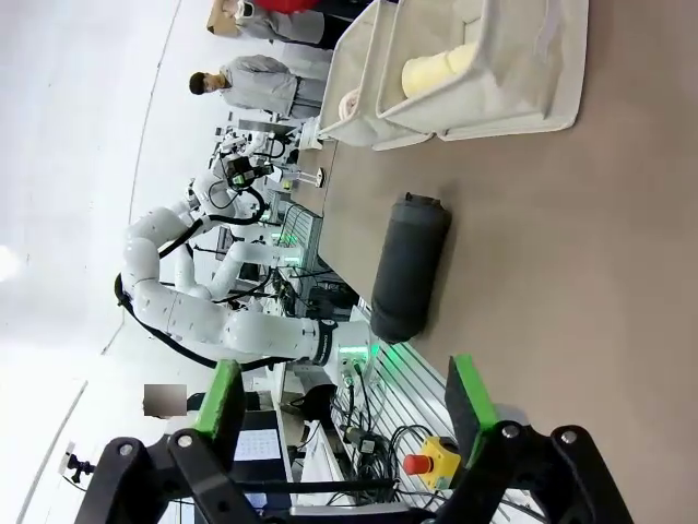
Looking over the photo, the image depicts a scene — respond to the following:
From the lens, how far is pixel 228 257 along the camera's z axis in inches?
82.90

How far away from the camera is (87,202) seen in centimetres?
370.4

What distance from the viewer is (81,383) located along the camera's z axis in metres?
3.009

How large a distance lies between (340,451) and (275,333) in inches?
17.13

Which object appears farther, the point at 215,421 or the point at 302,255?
the point at 302,255

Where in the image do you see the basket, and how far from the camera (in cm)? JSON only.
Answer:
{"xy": [513, 68], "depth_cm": 30.0}

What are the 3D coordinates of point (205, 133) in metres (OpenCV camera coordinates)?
(-1.529, -1.378, 3.925)

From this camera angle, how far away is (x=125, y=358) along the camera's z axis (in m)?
3.636

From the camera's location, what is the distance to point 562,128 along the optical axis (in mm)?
339

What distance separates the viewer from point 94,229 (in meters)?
3.775

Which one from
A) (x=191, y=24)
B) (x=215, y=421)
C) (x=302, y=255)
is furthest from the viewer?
(x=191, y=24)

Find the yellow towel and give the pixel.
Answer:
(439,72)

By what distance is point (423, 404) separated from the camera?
2.566 feet

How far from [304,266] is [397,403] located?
1.291 meters

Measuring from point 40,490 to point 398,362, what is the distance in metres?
2.659

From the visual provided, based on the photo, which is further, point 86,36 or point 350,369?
point 86,36

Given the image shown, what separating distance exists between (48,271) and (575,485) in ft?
16.514

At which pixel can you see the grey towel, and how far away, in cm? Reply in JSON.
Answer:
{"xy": [410, 268], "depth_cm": 51.8}

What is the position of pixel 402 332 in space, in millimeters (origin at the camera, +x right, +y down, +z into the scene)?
(73, 96, 536)

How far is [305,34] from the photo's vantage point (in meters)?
3.028
